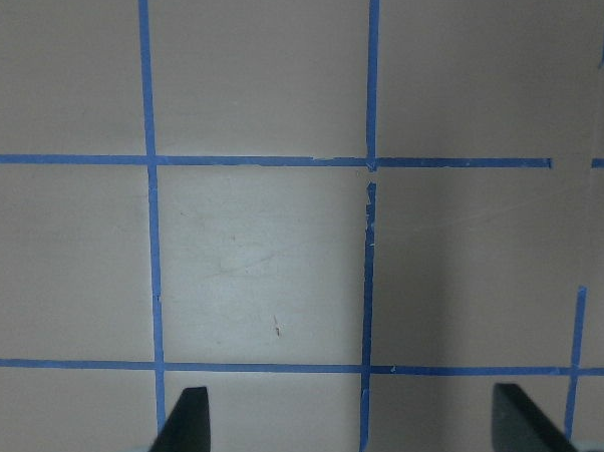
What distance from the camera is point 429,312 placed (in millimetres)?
525

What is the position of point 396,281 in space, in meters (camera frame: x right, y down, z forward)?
(0.107, 0.062, 0.522)

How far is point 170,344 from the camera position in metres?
0.544

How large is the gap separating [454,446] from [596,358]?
0.194 meters

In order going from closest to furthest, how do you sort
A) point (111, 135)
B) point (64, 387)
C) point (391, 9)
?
point (391, 9) < point (111, 135) < point (64, 387)

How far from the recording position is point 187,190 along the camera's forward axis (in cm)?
51.6

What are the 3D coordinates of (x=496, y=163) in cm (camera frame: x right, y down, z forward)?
(20.9, -6.7, 49.6)

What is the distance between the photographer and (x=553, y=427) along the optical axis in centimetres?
11.5

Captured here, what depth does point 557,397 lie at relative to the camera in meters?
0.534

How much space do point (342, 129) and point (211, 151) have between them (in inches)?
5.68

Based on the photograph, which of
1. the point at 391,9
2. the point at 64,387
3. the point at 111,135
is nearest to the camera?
the point at 391,9

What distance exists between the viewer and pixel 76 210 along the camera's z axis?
0.524 metres

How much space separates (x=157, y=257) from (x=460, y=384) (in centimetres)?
37.8

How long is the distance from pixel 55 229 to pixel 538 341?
561 millimetres

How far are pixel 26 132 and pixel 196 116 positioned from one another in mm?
187

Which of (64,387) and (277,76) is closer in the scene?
(277,76)

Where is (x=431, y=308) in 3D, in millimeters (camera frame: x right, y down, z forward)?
(147, 93, 525)

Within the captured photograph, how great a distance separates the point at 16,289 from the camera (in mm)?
541

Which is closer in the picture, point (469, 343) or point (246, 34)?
point (246, 34)

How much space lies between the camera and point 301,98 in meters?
0.495

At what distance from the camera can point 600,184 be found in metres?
0.496

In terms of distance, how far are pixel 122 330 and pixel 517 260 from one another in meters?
0.455
